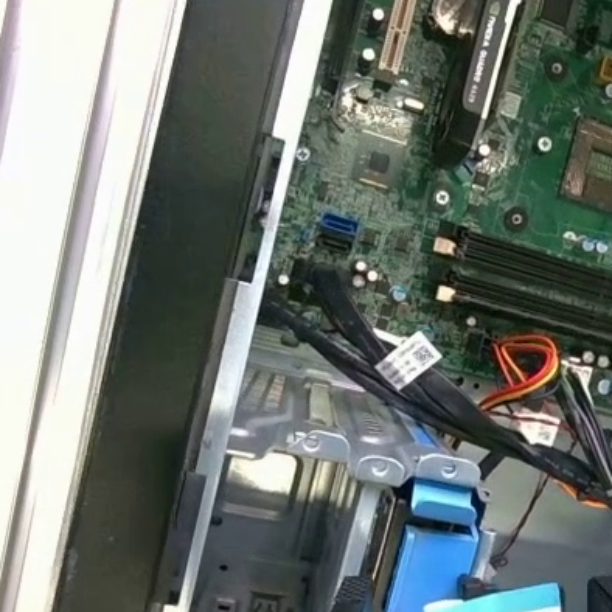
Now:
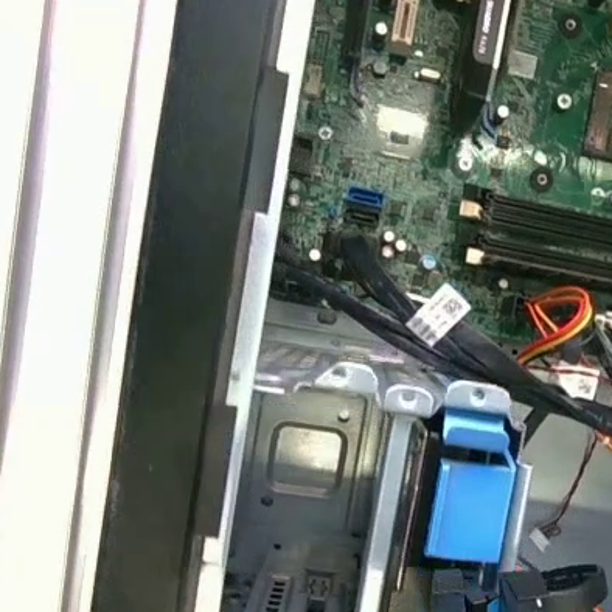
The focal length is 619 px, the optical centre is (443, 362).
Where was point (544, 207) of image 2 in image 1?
[517, 247]
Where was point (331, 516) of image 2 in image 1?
[281, 539]
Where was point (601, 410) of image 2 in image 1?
[558, 457]
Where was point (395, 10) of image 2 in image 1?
[384, 37]
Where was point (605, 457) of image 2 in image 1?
[556, 494]
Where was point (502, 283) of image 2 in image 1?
[470, 321]
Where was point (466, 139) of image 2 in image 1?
[446, 173]
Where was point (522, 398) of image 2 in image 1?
[482, 443]
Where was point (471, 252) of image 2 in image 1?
[442, 289]
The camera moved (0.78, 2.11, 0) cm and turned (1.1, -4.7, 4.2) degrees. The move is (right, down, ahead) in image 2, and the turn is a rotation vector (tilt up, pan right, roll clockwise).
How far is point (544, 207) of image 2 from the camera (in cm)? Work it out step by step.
In image 1: (517, 247)
Lens distortion: small
Corrected for the turn = (517, 247) rotated by (-1.1, 4.7, -4.2) degrees = (560, 251)
Parallax in y = 251 - 207 = 44 px
Pixels from centre = 251 - 362 = -111 px
Depth = (focal length × move down - pixels from centre × move ahead) / parallax = (619 × 2.11 - (-111) × 0) / 44 = (1306.09 - 0) / 44 = 1306.09 / 44 = 29.7 cm
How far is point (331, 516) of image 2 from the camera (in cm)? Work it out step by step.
In image 1: (281, 539)
Lens distortion: small
Corrected for the turn = (281, 539) rotated by (-1.1, 4.7, -4.2) degrees = (347, 558)
Parallax in y = 558 - 516 = 42 px
Pixels from centre = 558 - 362 = 196 px
Depth = (focal length × move down - pixels from centre × move ahead) / parallax = (619 × 2.11 - 196 × 0) / 42 = (1306.09 - 0) / 42 = 1306.09 / 42 = 31.1 cm
